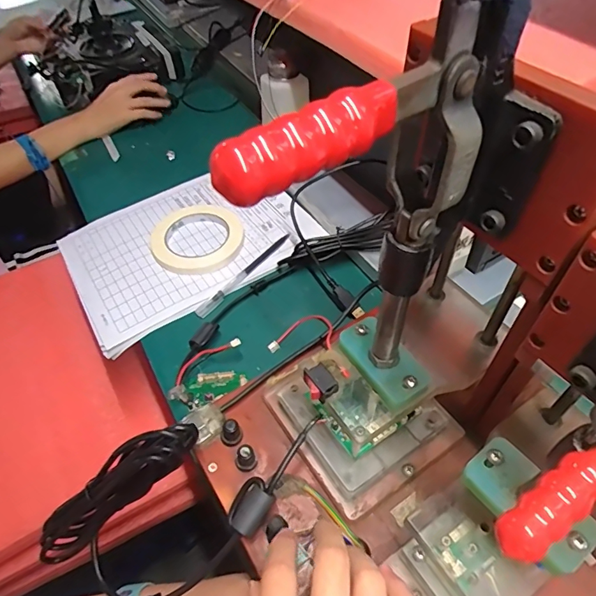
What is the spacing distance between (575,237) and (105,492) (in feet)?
1.04

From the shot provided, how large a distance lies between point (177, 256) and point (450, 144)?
43.1 centimetres

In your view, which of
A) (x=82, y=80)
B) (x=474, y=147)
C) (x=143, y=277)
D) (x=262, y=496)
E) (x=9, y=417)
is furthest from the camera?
(x=82, y=80)

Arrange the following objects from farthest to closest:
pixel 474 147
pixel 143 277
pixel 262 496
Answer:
pixel 143 277 > pixel 262 496 > pixel 474 147

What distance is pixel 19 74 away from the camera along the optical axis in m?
0.98

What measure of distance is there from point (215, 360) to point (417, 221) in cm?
31.5

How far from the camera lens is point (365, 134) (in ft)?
0.45

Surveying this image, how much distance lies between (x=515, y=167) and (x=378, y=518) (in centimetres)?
23.4

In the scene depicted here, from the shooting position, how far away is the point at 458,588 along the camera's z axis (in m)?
0.25

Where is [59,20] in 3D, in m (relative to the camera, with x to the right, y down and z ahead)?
(-0.397, -0.460, 0.751)

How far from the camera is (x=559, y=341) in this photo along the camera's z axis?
0.21 metres

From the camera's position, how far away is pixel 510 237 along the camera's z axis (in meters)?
0.20

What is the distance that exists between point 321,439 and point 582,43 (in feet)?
1.26

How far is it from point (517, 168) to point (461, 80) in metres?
0.05

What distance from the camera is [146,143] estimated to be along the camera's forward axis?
2.267 feet

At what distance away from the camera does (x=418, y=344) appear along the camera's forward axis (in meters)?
0.34

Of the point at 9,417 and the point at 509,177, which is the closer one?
the point at 509,177

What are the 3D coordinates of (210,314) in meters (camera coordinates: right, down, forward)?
(-0.097, 0.018, 0.500)

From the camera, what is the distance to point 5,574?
510mm

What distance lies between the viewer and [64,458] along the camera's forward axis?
0.57 meters

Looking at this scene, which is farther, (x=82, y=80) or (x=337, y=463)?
(x=82, y=80)

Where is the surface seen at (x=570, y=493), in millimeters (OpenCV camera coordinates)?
(75, 54, 125)

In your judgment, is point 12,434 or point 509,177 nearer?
point 509,177
